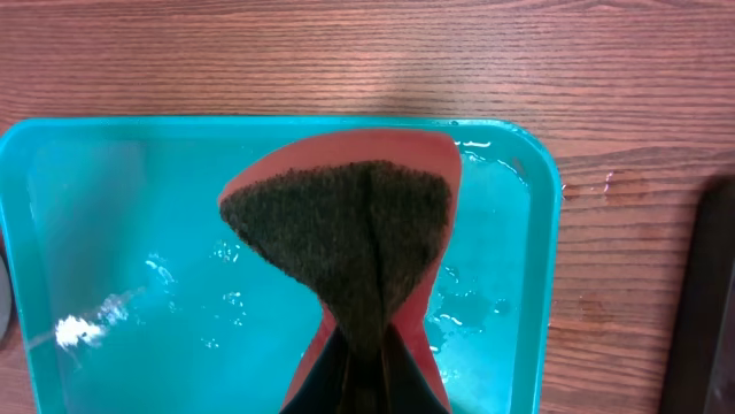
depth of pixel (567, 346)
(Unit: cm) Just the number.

25.7

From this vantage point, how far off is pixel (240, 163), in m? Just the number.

0.267

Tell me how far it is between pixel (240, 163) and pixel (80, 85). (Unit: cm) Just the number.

13.9

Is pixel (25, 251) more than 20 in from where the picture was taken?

No

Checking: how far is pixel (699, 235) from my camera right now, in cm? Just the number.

22.5

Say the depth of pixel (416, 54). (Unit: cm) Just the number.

23.8

